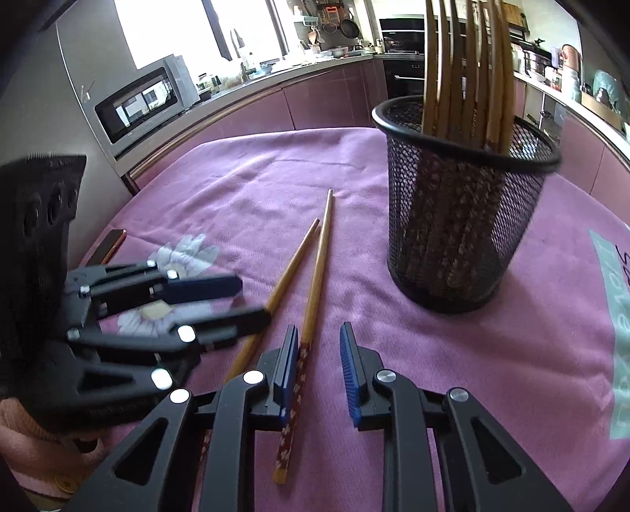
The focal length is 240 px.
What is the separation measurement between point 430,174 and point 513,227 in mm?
43

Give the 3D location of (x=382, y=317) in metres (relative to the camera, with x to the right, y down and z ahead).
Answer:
(0.038, 0.026, 0.131)

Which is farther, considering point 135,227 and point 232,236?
point 135,227

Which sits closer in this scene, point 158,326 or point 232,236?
point 158,326

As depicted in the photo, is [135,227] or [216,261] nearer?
[216,261]

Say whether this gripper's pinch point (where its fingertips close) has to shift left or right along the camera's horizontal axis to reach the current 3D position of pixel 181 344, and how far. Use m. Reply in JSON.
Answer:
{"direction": "left", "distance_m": 0.056}

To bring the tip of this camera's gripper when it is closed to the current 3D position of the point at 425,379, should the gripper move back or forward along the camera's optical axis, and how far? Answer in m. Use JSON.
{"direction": "back", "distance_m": 0.025}

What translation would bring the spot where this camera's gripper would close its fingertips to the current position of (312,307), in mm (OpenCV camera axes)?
(-3, -16, 12)

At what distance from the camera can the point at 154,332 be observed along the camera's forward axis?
0.158 meters

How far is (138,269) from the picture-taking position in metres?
0.132

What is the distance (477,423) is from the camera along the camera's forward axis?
50mm

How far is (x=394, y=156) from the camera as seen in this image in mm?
88

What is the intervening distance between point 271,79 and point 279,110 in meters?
0.143

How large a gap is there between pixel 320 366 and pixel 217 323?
0.057 metres

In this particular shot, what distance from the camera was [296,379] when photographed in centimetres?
11.7

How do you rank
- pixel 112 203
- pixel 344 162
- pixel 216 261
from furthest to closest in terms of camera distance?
pixel 112 203 → pixel 344 162 → pixel 216 261

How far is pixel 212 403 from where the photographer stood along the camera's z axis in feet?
0.228

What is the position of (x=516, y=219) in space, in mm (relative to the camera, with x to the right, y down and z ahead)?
(79, -21, 69)

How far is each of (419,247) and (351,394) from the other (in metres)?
0.071

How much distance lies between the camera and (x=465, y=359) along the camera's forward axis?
0.339ft

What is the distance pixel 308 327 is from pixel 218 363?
0.061 meters

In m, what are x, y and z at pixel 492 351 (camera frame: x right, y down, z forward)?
(0.096, 0.043, 0.101)

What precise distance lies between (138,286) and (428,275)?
164mm

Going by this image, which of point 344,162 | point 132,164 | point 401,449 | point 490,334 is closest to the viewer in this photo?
point 401,449

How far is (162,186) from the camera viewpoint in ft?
1.125

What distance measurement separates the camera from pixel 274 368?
89 mm

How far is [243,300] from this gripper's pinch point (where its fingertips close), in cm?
6.1
